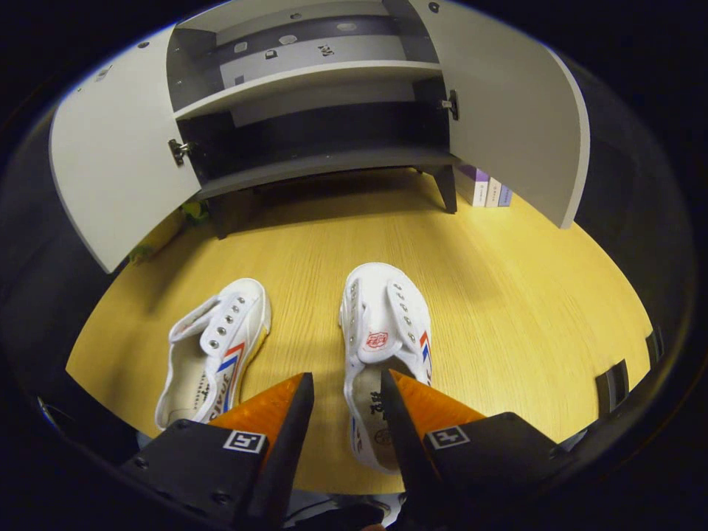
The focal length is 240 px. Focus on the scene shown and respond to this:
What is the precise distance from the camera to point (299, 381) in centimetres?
12.8

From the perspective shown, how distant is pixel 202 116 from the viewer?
1.064 ft

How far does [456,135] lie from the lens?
0.951 feet

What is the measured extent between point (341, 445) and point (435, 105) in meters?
0.583

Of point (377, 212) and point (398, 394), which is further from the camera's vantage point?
point (377, 212)

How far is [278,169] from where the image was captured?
36.3cm

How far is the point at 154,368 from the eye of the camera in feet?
0.741

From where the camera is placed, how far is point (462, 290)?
288mm

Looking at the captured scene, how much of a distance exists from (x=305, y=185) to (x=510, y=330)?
0.621m

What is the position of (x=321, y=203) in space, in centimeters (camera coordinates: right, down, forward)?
(-7.2, -16.1, 52.5)

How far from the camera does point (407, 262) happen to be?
1.123ft

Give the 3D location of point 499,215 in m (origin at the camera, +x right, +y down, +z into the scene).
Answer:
(0.305, -0.118, 0.417)

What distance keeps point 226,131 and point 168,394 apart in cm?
61.6

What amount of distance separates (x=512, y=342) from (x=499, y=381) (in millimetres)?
57

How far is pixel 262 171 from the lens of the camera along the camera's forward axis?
0.376 m

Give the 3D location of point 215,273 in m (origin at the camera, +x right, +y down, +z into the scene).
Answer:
(-0.250, 0.016, 0.376)

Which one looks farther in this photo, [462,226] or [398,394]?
[462,226]

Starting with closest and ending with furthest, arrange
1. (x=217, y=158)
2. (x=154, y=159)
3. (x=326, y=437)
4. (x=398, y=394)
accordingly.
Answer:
(x=398, y=394)
(x=326, y=437)
(x=154, y=159)
(x=217, y=158)

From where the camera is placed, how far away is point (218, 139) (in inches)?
16.02

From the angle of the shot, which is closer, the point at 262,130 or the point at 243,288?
the point at 243,288

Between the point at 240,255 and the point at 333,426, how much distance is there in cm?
36.2

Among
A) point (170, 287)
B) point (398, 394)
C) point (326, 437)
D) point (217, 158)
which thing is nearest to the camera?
point (398, 394)

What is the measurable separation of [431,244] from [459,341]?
190 mm
